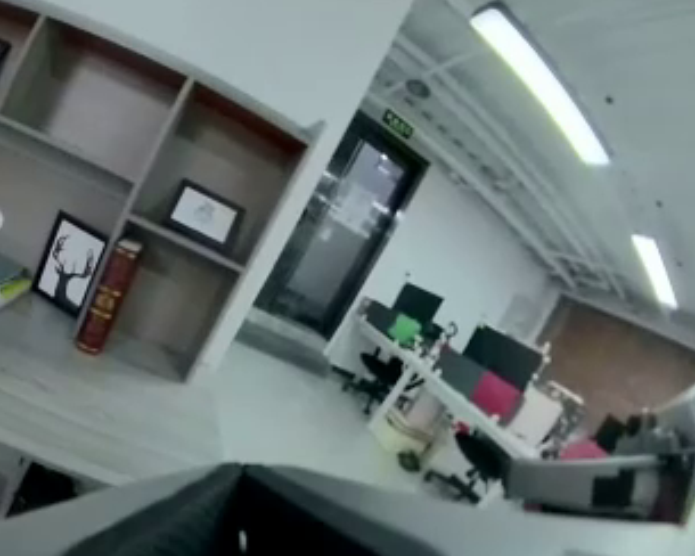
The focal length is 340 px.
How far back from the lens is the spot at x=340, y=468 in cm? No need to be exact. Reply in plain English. About 239 cm from the camera.
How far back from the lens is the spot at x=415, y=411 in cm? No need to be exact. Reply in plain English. About 337 cm from the camera.
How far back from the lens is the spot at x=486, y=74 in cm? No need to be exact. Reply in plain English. About 286 cm from the camera.
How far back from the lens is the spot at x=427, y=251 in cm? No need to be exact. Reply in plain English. About 473 cm from the camera.
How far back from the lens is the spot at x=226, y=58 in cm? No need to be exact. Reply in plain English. About 71 cm from the camera.
